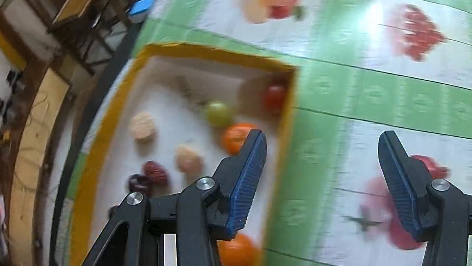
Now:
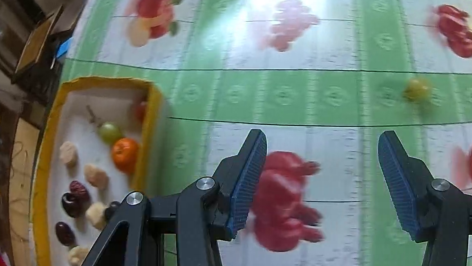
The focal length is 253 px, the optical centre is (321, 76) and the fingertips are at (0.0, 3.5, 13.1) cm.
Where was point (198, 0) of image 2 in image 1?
out of view
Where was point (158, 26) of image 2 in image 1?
[280, 7]
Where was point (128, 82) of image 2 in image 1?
[256, 60]
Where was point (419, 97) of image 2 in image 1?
out of view
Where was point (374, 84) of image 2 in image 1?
out of view
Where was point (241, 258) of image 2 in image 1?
[368, 257]
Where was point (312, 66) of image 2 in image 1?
[443, 80]
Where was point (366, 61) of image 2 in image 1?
out of view
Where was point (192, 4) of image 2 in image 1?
out of view
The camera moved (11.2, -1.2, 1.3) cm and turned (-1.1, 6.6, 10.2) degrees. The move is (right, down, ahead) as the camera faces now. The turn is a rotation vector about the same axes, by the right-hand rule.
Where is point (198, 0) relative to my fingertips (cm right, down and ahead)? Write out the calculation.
In image 1: out of view, so can't triangulate
Depth by eye: about 29.5 cm
Right of the camera: about -16.3 cm
Down from the camera: about -10.1 cm
Offset = (right, down, depth) - fingertips = (-16.3, -10.1, 29.5) - (0.0, 3.5, 13.1) = (-16.3, -13.6, 16.4) cm
Would the fingertips close on that exact spot? no
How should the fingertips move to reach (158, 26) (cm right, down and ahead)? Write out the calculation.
In image 1: (280, 7)
Lens distortion: too large to triangulate
Depth by eye: about 27.0 cm
Right of the camera: about -20.8 cm
Down from the camera: about -6.3 cm
Offset = (right, down, depth) - fingertips = (-20.8, -6.3, 27.0) - (0.0, 3.5, 13.1) = (-20.8, -9.8, 13.9) cm
Would the fingertips close on that exact spot? no
